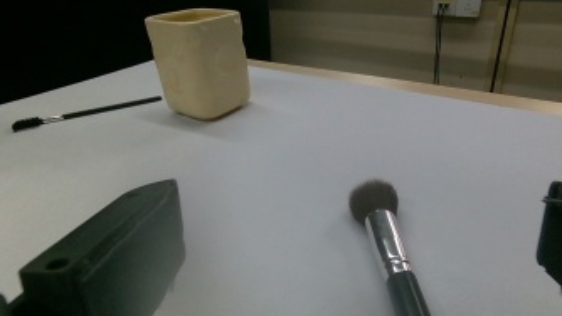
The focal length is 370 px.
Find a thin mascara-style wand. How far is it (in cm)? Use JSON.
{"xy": [32, 121], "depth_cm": 42.9}
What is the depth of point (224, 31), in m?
0.391
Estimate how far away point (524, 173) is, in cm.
29.9
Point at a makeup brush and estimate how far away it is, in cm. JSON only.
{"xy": [374, 197], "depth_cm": 24.4}
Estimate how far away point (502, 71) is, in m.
1.400
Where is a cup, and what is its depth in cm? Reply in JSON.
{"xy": [196, 34], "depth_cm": 36.8}
